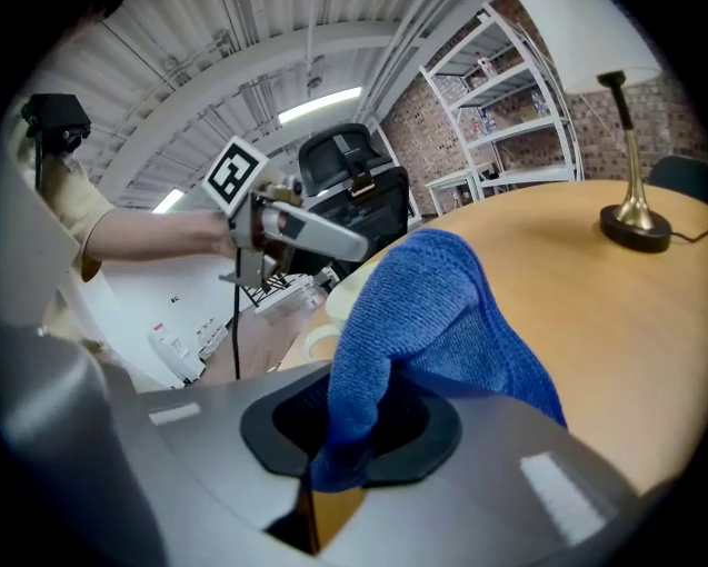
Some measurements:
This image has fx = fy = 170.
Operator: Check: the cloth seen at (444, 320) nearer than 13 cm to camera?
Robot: yep
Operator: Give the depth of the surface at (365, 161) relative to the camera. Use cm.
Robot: 46.1 cm
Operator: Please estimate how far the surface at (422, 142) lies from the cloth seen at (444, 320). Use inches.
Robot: 135.9 in
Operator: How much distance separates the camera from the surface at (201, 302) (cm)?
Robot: 331.6 cm
